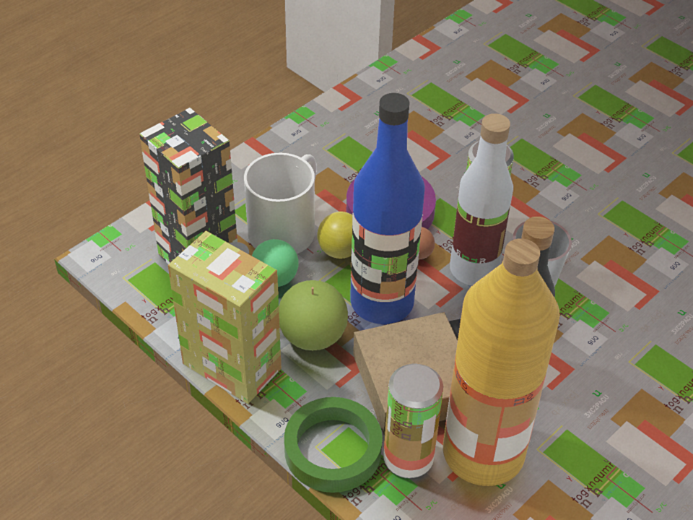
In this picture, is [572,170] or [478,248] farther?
[572,170]

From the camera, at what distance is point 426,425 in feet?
3.611

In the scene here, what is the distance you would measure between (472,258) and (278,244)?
0.228 meters

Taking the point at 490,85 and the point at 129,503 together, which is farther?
the point at 129,503

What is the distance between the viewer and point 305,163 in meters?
1.354

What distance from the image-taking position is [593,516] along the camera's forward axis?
114.6 cm

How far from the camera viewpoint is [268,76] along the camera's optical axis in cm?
306.2

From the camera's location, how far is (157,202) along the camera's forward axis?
1296 millimetres

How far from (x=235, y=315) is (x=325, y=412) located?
0.161 metres

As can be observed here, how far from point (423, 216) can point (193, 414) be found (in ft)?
3.515

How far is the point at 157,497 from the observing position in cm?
218.2

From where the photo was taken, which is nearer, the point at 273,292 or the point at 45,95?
the point at 273,292

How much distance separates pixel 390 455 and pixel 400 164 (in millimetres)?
299

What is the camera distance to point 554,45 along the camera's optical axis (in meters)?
1.678

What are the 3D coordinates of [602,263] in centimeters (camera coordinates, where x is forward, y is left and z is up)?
(138.2, -31.4, -0.4)

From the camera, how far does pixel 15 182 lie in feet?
9.077

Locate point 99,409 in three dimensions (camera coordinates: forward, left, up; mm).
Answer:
(2319, 510, -307)
